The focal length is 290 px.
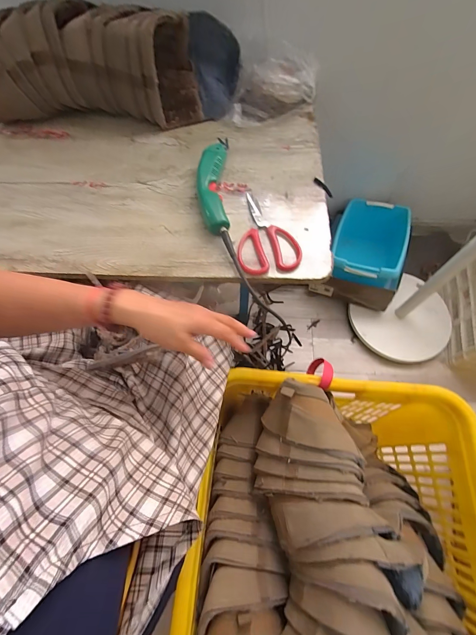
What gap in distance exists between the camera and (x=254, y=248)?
526mm

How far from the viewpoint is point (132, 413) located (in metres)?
0.381

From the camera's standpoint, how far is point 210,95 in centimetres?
68.8

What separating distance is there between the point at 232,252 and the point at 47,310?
286 mm

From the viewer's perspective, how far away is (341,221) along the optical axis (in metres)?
1.158

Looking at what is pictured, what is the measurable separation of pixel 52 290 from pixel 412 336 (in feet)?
3.490

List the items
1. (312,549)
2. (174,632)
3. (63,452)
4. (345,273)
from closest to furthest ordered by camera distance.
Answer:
(63,452) < (174,632) < (312,549) < (345,273)

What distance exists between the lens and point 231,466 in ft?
1.970

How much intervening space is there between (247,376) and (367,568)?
34.9cm

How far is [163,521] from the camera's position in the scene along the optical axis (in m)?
0.245

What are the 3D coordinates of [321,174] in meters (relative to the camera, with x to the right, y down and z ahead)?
(0.165, -0.287, 0.603)

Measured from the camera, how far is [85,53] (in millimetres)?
600

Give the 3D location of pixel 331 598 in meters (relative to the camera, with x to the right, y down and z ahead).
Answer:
(0.144, 0.435, 0.442)

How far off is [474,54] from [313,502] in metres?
1.107

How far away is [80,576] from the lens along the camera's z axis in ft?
0.595

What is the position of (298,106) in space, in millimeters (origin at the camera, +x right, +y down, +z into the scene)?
(135, -481, 691)

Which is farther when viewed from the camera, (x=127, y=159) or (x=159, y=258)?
(x=127, y=159)

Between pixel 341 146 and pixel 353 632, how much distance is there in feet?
4.229

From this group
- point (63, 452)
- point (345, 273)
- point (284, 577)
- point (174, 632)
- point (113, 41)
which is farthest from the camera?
point (345, 273)

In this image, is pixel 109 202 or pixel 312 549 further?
pixel 109 202

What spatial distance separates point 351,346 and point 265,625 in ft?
2.523

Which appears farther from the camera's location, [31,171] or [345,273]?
[345,273]

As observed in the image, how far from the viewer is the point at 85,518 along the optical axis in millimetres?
197
